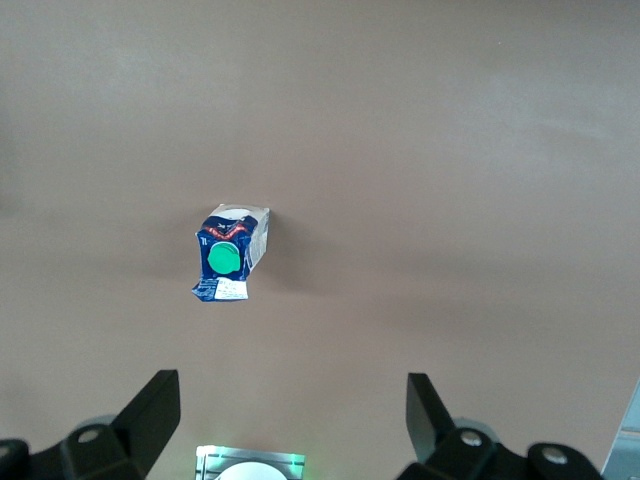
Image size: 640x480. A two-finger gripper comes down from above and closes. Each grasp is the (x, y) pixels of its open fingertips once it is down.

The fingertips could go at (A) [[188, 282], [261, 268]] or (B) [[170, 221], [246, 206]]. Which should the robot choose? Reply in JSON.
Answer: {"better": "A", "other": "misses"}

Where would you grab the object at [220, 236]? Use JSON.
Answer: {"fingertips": [[197, 255], [258, 260]]}

